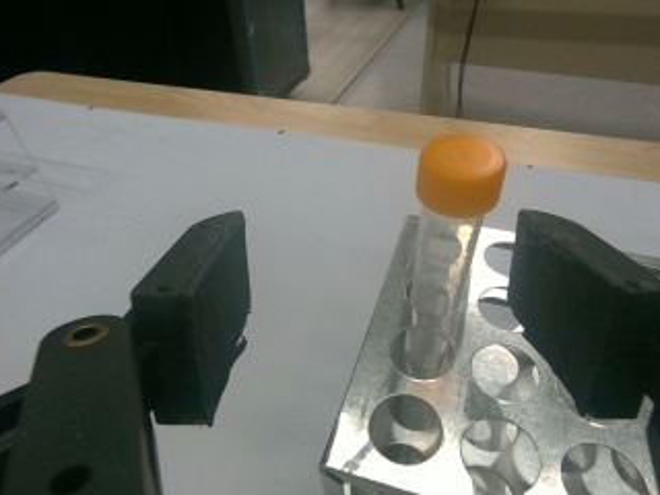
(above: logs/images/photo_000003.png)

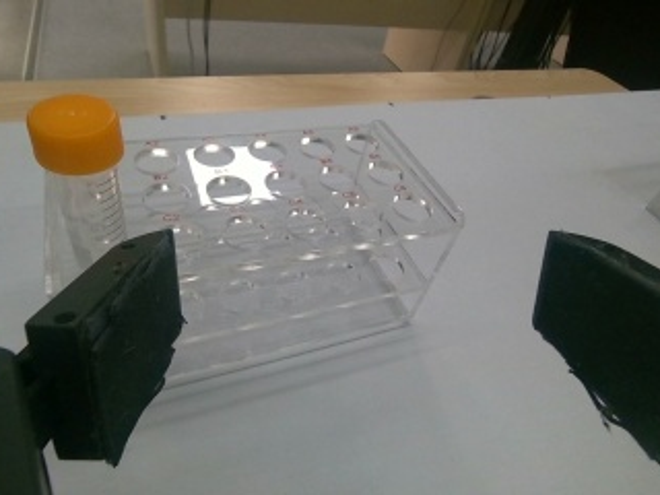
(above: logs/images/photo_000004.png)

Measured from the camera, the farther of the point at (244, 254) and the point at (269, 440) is the point at (269, 440).
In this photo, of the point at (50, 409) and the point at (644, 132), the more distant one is the point at (644, 132).
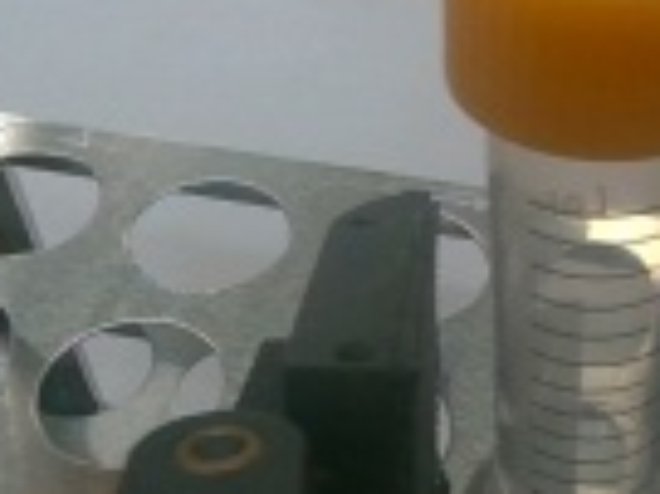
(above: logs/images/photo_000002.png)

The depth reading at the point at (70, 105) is 26.7 cm.
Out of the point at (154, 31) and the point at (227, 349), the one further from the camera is the point at (154, 31).
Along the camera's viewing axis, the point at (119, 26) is 28.9 cm out.
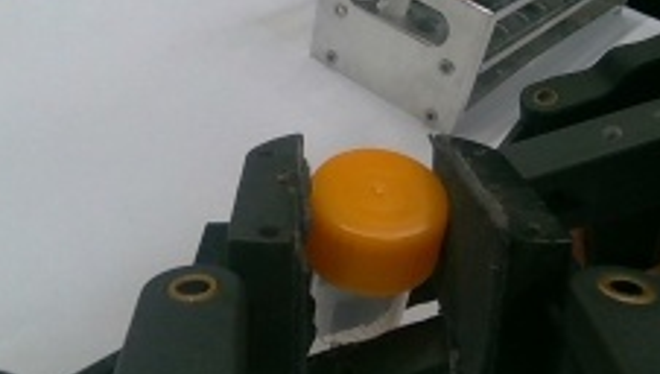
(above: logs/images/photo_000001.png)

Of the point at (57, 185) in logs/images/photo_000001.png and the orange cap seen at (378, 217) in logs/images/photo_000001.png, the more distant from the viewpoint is the point at (57, 185) in logs/images/photo_000001.png.
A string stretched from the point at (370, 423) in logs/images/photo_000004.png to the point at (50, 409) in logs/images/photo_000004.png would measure 15.3 cm.
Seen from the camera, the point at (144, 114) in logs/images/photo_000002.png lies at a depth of 26.2 cm.
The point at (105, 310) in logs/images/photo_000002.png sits 11.7 cm from the camera.
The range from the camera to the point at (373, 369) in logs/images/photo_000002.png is 7.5 cm.
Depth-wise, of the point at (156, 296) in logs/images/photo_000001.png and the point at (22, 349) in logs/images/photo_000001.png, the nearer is the point at (156, 296) in logs/images/photo_000001.png.
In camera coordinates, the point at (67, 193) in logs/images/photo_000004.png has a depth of 11.2 cm.
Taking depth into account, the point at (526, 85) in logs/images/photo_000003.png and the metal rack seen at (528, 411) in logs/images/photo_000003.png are 223.8 cm apart.
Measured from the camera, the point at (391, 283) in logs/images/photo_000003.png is 15.1 cm away.
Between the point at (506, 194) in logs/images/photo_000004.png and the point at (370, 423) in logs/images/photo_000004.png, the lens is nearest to the point at (370, 423) in logs/images/photo_000004.png.
